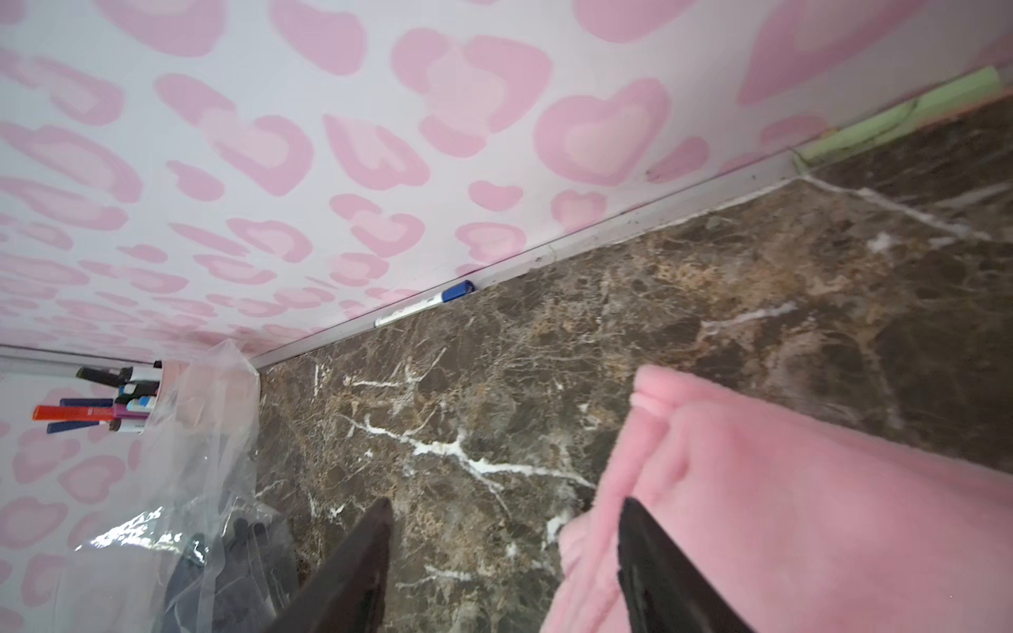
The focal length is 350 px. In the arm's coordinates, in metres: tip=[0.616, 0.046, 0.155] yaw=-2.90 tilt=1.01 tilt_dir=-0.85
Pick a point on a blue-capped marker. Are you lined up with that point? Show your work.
Blue-capped marker: pixel (466, 286)
Where the gripper would land if lowered straight down: (648, 496)
Offset right in the picture ≈ -0.140 m
Offset up in the picture ≈ 0.160 m
Picture right, in the arm's axes = (cos(yaw), sin(yaw)) = (cos(-2.90), sin(-2.90)) = (-0.971, -0.239)
Picture up, in the arm's axes = (-sin(yaw), cos(yaw)) = (0.239, -0.971)
Move = offset right * picture right + offset up * picture up = -0.140 * (-0.971, -0.239) + 0.160 * (0.239, -0.971) = (0.174, -0.122) m
Target = tip + move = (0.616, 0.046) + (0.174, -0.122) = (0.790, -0.076) m
Distance to move = sqrt(0.174^2 + (-0.122)^2) = 0.213 m
Lined up (within 0.02 m)? 0.213 >= 0.02, so no
